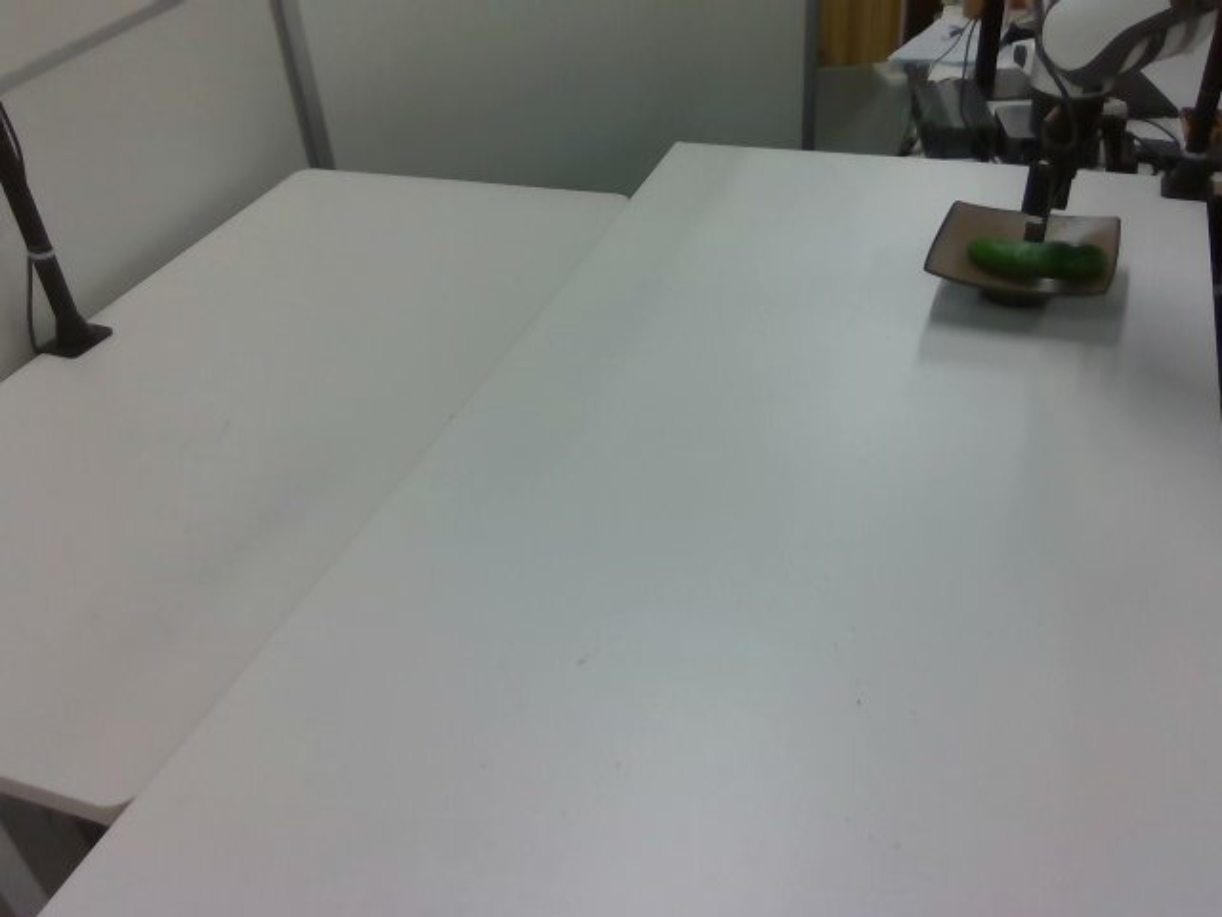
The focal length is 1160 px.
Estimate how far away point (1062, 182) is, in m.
1.310
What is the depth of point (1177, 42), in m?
1.125
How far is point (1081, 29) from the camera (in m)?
1.090
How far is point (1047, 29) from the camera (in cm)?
112.4
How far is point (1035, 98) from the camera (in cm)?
128.8
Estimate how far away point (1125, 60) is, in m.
1.096
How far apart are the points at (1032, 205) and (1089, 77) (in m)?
0.207
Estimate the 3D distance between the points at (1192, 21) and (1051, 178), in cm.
21.1
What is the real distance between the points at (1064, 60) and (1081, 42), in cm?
2.5
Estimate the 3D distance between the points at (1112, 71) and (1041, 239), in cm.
26.9
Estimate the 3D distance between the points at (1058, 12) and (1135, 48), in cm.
7.9
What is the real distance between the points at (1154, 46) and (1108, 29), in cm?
6.8
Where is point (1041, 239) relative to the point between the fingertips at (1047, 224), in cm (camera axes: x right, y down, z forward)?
-2.0, 2.5, -3.6
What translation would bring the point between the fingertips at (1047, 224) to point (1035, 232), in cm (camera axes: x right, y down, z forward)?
-2.9, 1.7, -4.3
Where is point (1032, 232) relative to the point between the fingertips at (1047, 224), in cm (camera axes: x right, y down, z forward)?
-3.4, 1.7, -4.3
